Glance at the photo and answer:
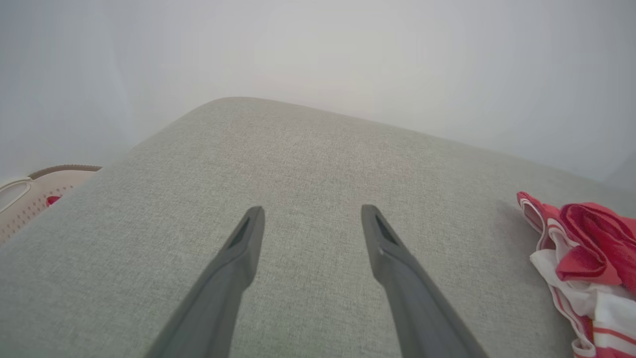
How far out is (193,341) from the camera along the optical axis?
53 mm

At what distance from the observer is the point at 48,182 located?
1.797ft

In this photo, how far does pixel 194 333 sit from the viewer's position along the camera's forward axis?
0.05 meters

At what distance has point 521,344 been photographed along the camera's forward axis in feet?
0.54

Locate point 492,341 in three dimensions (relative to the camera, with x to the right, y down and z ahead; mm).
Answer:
(126, 121, 165)

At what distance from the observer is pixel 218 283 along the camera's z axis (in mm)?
68

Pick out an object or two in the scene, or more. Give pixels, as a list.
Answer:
- pale wall [348, 44]

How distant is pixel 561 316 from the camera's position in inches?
7.17

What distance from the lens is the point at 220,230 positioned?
0.21 meters

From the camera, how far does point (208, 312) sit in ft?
0.20
